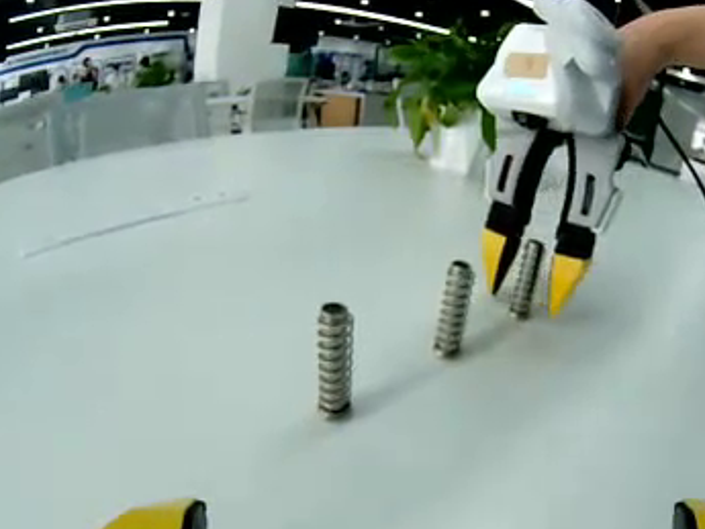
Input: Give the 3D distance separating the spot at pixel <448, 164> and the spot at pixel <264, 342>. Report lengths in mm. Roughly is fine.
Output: 607 mm.
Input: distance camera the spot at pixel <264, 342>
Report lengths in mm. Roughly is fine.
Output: 253 mm.
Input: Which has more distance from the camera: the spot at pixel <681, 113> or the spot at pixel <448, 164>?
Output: The spot at pixel <681, 113>.
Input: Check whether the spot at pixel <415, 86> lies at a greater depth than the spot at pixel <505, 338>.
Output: Yes.
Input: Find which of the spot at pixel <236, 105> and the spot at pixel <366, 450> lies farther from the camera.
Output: The spot at pixel <236, 105>.
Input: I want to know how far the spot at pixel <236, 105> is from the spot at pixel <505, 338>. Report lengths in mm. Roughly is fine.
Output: 3254 mm.
